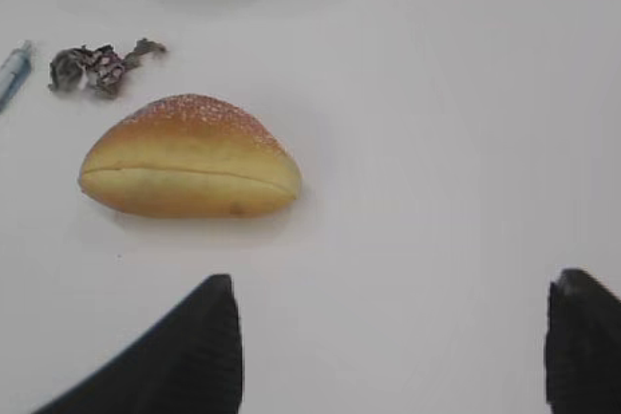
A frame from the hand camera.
1. Which one's closer to my fingers, the bread or the blue pen? Tell me briefly.
Looks like the bread.
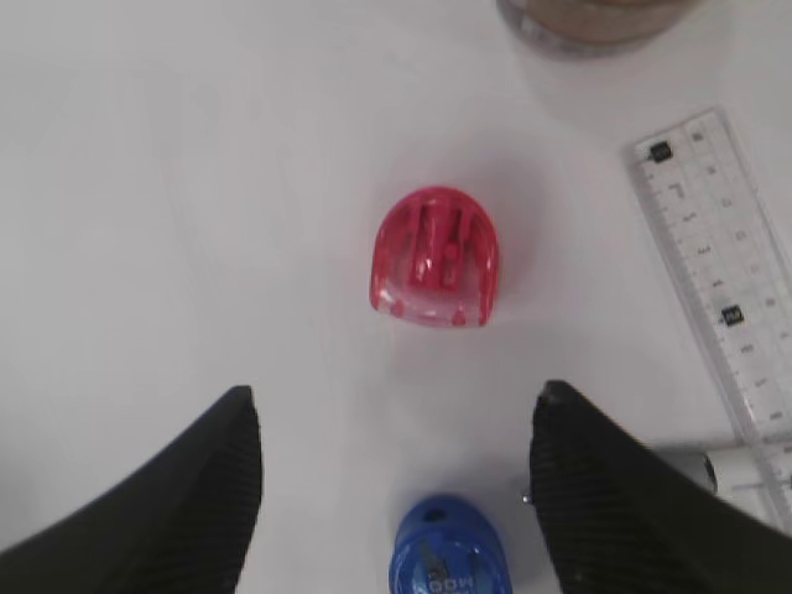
2. Which one's closer to my fingers, the ruler or the red pencil sharpener? Tell me briefly.
Looks like the red pencil sharpener.
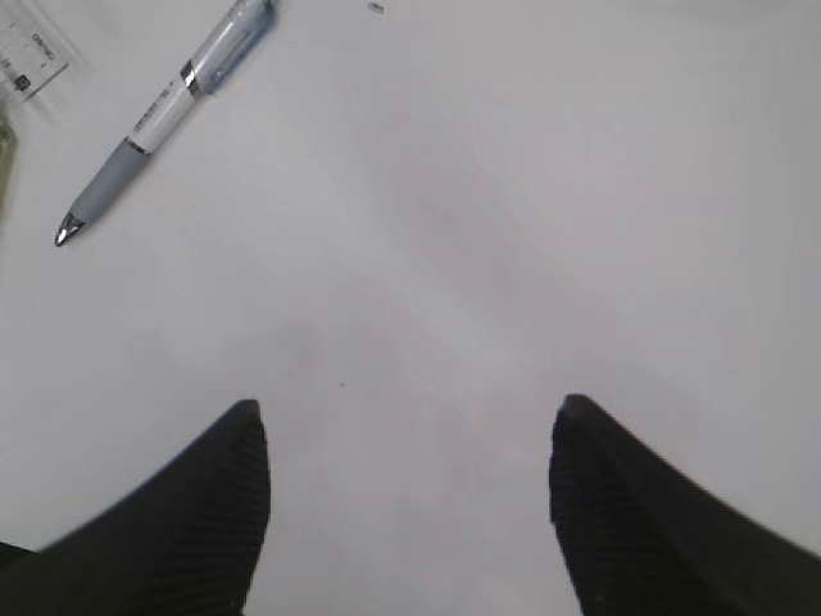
3. Which one's closer to my fingers, the pen @ (249, 18) or the ruler? Tell me briefly.
Looks like the pen.
